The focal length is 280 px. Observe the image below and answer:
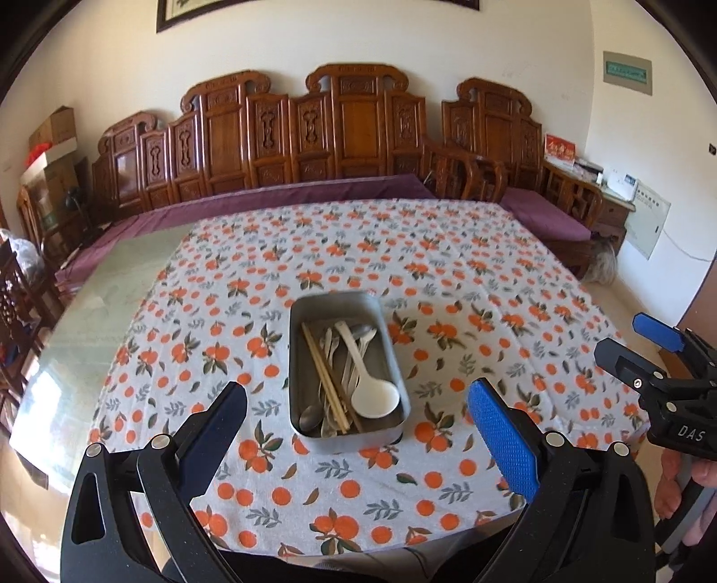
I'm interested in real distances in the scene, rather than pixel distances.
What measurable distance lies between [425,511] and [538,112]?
2023 millimetres

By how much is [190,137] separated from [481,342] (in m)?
1.620

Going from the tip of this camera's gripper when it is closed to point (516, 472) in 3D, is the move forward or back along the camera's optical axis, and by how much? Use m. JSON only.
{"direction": "back", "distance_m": 0.065}

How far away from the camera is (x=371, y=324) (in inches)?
16.27

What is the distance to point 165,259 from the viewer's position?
1.906 feet

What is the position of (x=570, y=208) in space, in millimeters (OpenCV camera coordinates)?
(1176, -534, 1125)

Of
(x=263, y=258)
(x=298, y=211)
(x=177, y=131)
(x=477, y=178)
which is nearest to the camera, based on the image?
(x=263, y=258)

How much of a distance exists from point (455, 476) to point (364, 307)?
0.265m

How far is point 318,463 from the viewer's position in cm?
26.5

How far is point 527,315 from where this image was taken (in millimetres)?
433

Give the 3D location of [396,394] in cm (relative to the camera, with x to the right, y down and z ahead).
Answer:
(4.4, 10.2, 30.2)

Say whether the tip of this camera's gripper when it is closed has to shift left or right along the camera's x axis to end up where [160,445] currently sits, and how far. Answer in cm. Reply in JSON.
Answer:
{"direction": "left", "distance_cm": 6.1}

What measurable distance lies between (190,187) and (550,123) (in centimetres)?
225.3

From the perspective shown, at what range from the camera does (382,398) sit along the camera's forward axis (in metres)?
0.307

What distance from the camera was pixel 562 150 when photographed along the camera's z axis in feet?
4.011

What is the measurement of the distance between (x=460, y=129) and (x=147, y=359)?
64.52 inches

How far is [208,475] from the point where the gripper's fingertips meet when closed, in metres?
0.082

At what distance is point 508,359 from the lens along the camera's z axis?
36.4 centimetres

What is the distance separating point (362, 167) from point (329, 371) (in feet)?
4.084

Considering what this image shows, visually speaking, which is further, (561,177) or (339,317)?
(561,177)

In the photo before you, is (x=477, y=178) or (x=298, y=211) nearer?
(x=298, y=211)

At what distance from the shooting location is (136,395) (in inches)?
11.99

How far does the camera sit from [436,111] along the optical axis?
120.0cm

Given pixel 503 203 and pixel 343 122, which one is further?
pixel 343 122

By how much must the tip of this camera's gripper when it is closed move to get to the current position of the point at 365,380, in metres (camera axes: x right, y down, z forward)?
(0.009, 0.058, 0.201)

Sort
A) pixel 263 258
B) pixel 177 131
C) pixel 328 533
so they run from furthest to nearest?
pixel 177 131 > pixel 263 258 > pixel 328 533

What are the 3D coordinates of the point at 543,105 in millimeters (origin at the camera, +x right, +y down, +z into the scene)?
(1190, -1282, 1110)
